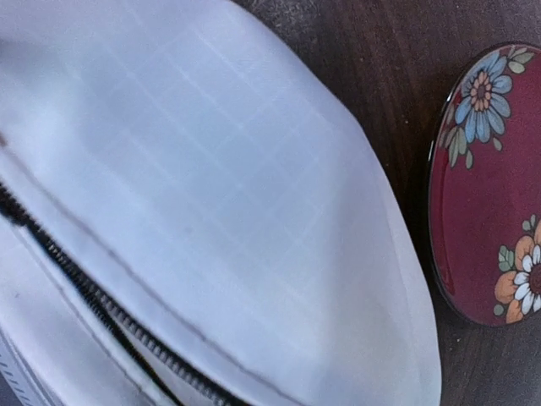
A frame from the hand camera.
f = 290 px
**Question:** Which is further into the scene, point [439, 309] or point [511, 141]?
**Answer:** point [439, 309]

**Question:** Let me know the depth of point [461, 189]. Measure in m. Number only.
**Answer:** 0.117

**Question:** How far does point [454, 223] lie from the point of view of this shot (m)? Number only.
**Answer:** 0.118

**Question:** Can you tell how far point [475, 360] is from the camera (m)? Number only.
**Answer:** 0.146

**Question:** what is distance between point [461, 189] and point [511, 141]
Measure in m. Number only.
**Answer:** 0.044

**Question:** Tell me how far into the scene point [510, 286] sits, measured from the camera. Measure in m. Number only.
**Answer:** 0.125

